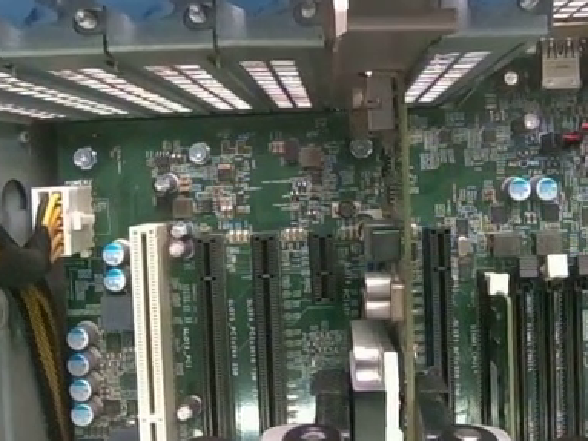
**Tell me the distance from the viewpoint to the gpu at [383, 337].**
147 millimeters.

**What's the straight distance from the spot at pixel [149, 126] over to the gpu at [383, 337]?**
Approximately 123 millimeters.

**The spot at pixel [416, 34] or the spot at pixel [224, 134]: which one is nearer the camera?**
The spot at pixel [416, 34] is nearer.

**Find the depth of the spot at pixel [568, 235].**
Maybe 213 millimeters.

**In this picture, how far from the camera is the spot at pixel [172, 261]?**
Approximately 224 millimeters.

